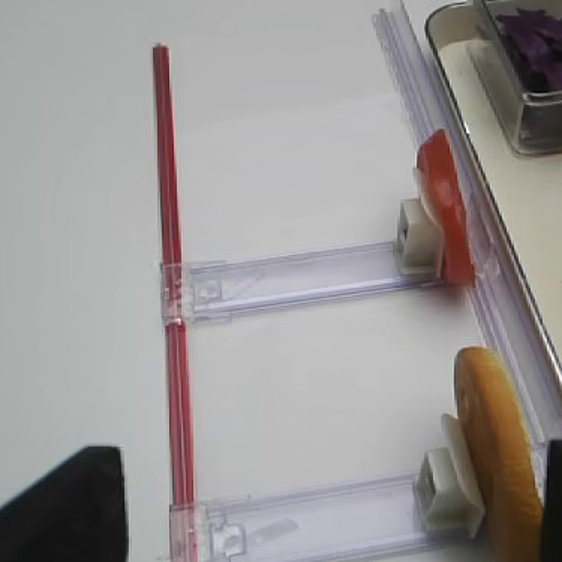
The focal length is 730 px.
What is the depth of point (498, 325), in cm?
38.8
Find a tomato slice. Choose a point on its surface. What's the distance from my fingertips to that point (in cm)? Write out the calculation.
Where the fingertips would meet: at (336, 494), depth ≈ 12.1 cm
Tomato slice: at (436, 164), depth ≈ 37.6 cm
Ahead = object depth - fingertip depth = 37.6 - 12.1 = 25.5 cm
Right of the fingertips ≈ 5.4 cm
Down from the fingertips ≈ -11.1 cm
Straight-line distance = √(ahead² + right² + down²) = √(25.5² + 5.4² + (-11.1)²) = 28.3 cm
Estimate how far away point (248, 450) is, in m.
0.354
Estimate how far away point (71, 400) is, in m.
0.371
